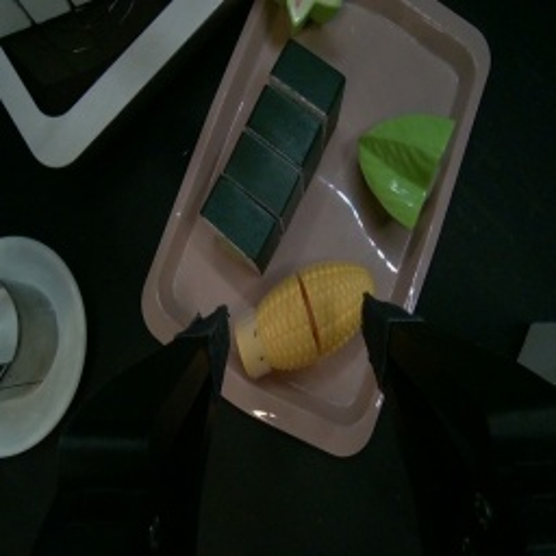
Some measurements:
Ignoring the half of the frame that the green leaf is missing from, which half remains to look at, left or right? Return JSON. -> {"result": "right"}
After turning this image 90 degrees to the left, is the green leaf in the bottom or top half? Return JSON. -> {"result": "top"}
